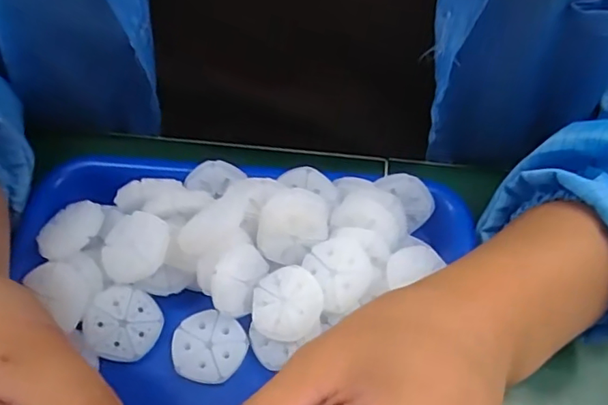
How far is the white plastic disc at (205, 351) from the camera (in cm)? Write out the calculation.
Edge pixels: (170, 346), (248, 346)
Physical size ≈ 4.0 cm
Apparent size = 248 − 170 = 78 px
Focal length ≈ 530 px
Distance from the camera = focal length × physical size / apparent size = 530 × 4.0 / 78 = 27.2 cm
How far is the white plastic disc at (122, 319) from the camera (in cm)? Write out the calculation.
Edge pixels: (81, 323), (163, 323)
Physical size ≈ 4.3 cm
Apparent size = 163 − 81 = 82 px
Distance from the camera = focal length × physical size / apparent size = 530 × 4.3 / 82 = 27.8 cm
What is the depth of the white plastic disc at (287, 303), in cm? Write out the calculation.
Edge pixels: (287, 266), (287, 342)
Physical size ≈ 3.9 cm
Apparent size = 342 − 266 = 76 px
Distance from the camera = focal length × physical size / apparent size = 530 × 3.9 / 76 = 27.2 cm
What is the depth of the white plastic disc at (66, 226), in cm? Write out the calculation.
Edge pixels: (42, 256), (99, 204)
Physical size ≈ 4.2 cm
Apparent size = √((99 − 42)² + (256 − 204)²) = 77 px
Distance from the camera = focal length × physical size / apparent size = 530 × 4.2 / 77 = 28.9 cm
